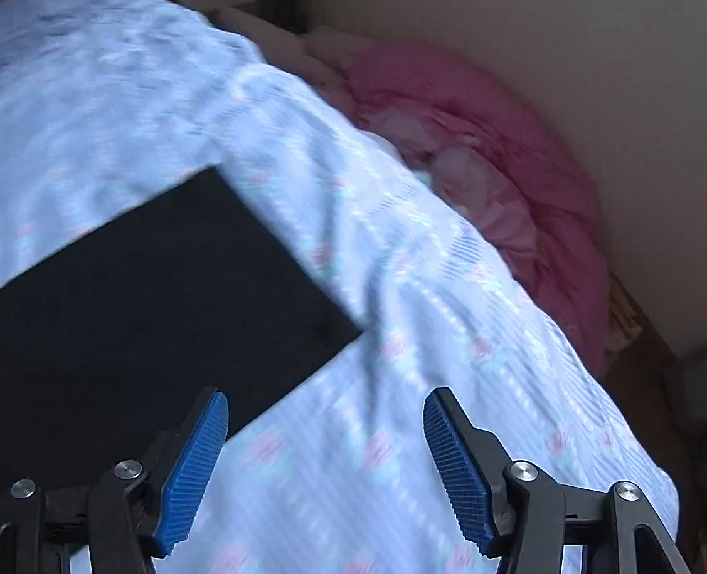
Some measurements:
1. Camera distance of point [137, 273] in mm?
245 mm
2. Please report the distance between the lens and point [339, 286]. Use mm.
266 mm
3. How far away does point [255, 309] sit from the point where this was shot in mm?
246 mm
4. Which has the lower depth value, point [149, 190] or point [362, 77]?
point [149, 190]
